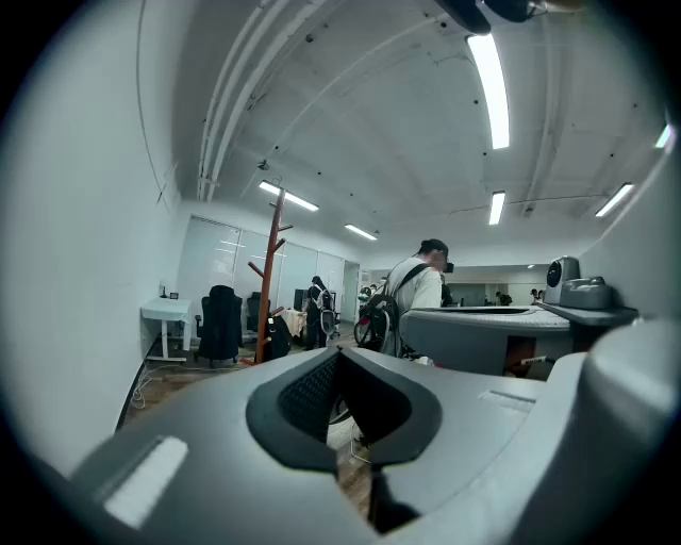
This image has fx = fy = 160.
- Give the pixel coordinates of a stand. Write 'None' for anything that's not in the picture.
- [267, 279]
